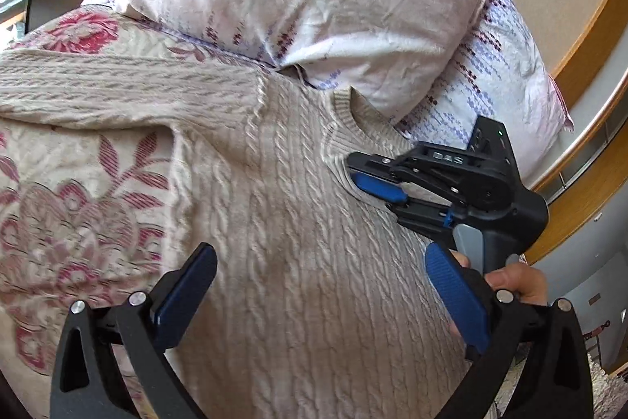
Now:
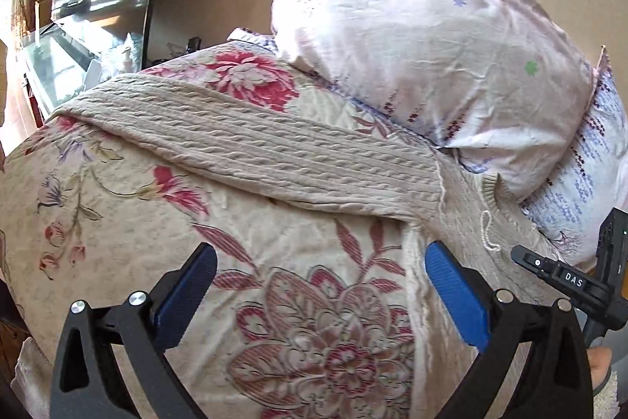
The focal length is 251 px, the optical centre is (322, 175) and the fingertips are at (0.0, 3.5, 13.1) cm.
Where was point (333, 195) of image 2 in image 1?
[100, 112]
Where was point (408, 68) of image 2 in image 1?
out of view
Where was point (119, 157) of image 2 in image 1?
out of view
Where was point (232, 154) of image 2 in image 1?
[34, 96]
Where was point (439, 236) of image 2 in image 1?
[229, 145]
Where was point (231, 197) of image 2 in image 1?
[25, 131]
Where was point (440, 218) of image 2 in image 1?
[247, 130]
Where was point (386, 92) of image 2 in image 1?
[203, 18]
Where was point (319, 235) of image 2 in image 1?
[80, 151]
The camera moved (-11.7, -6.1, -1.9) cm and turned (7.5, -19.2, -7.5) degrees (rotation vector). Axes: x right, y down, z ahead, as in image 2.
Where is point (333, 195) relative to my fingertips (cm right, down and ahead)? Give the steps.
In image 1: (100, 112)
Lens distortion: too large to triangulate
Depth by eye ~ 20.4 cm
Right of the camera = (x - centre x) * depth / focal length = (333 - 322) * 20.4 / 251 = 0.9 cm
Down from the camera = (y - centre y) * depth / focal length = (195 - 175) * 20.4 / 251 = 1.6 cm
From the fingertips = (right, down, depth) - fingertips = (0.9, 1.6, 20.4) - (0.0, 3.5, 13.1) = (0.9, -1.9, 7.3) cm
Would the fingertips close on that exact spot? no
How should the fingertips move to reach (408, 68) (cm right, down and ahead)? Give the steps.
In image 1: out of view, so can't triangulate
Depth by eye ~ 28.2 cm
Right of the camera ~ 10.8 cm
Down from the camera ~ -13.3 cm
From the fingertips = (right, down, depth) - fingertips = (10.8, -13.3, 28.2) - (0.0, 3.5, 13.1) = (10.8, -16.8, 15.1) cm
Would the fingertips close on that exact spot? no
